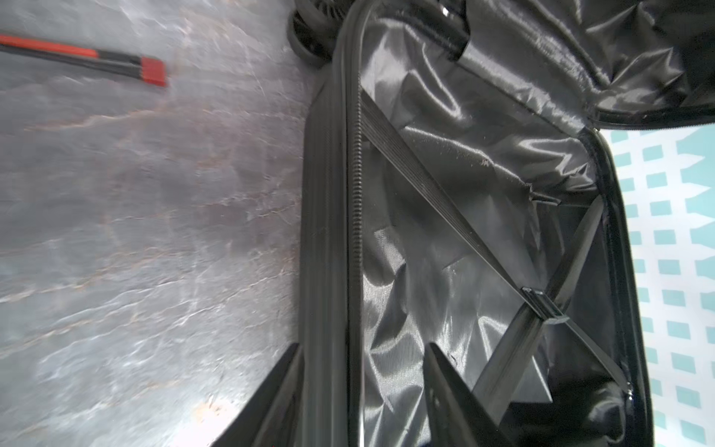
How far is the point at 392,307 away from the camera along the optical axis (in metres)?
0.237

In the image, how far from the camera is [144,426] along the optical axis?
138 mm

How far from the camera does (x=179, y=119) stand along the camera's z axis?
0.161 m

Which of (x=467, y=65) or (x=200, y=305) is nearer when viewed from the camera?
(x=200, y=305)

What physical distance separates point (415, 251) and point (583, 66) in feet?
0.846

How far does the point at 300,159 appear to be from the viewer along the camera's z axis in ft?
0.666

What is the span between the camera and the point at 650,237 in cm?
57.4

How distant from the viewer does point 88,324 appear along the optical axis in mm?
130

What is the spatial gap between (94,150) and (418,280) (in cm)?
25.6

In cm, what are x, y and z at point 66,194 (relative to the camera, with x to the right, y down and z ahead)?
(-15.3, -1.2, 13.0)

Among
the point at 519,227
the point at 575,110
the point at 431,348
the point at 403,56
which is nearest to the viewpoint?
the point at 431,348

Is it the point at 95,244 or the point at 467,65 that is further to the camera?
the point at 467,65

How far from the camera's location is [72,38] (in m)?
0.137

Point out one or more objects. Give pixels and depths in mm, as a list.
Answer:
- zippers (358, 174): 107 mm

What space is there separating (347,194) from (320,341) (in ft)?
0.244

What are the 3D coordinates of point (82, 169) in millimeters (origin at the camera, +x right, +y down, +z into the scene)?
(-150, -24, 134)

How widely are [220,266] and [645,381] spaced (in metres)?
0.475

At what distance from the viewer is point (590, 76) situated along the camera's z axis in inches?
10.87
